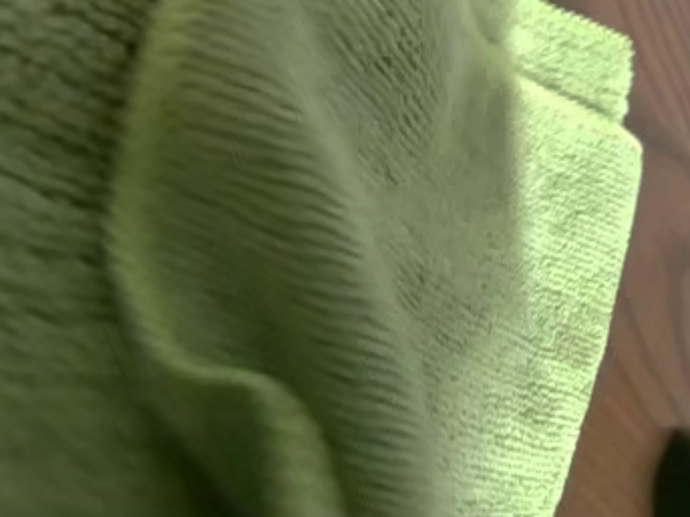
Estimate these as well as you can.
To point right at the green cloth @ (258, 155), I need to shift 1.7 centimeters left and 3.5 centimeters up.
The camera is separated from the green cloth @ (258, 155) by 10.9 centimeters.
